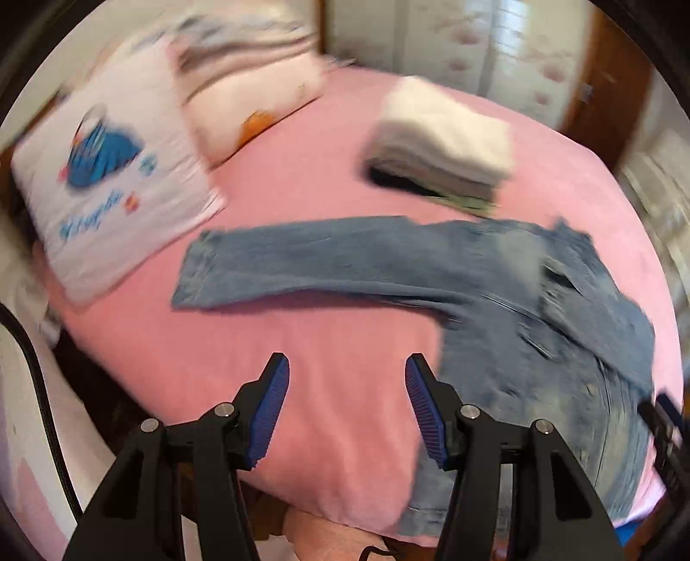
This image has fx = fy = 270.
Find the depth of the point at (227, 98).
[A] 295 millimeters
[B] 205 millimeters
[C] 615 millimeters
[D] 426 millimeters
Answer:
D
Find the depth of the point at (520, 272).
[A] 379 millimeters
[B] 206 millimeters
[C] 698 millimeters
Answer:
A
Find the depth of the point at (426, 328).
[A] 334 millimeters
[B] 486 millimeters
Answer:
A
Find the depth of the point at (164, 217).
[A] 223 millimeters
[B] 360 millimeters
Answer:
B
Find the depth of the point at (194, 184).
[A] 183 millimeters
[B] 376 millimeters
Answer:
B
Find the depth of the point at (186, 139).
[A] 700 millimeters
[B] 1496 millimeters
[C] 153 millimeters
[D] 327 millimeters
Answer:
D
